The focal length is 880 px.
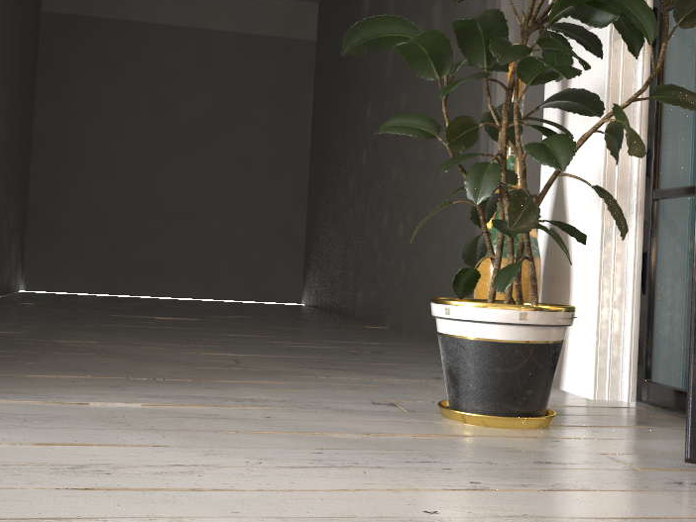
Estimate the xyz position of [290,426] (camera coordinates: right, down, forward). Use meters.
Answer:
(-0.13, 0.37, 1.95)

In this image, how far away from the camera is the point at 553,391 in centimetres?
286

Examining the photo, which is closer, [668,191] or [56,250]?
[668,191]

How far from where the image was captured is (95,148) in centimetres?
816

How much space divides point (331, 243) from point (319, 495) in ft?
20.1

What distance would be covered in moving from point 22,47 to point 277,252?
3.01 m

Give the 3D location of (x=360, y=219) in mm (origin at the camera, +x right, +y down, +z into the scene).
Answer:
(91, -313, 6574)

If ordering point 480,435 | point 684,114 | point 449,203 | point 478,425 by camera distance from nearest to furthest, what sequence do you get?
point 480,435, point 478,425, point 449,203, point 684,114

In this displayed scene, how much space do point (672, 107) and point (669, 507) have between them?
156 centimetres

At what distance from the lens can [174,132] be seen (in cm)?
834

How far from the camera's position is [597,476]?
1.63 m

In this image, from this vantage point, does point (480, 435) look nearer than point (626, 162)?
Yes

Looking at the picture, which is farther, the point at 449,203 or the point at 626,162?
the point at 626,162

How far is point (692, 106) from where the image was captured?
205cm

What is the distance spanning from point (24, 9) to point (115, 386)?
218 inches

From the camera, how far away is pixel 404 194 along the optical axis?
5543 millimetres

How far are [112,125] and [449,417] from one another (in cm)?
673

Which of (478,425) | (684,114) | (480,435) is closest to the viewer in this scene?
(480,435)

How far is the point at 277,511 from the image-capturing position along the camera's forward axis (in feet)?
4.17

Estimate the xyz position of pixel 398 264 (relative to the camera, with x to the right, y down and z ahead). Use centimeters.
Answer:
(32, 2, 559)

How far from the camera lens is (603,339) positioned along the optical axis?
108 inches

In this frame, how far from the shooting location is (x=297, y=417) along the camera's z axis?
2.08m

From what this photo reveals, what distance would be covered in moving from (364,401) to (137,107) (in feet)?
21.3
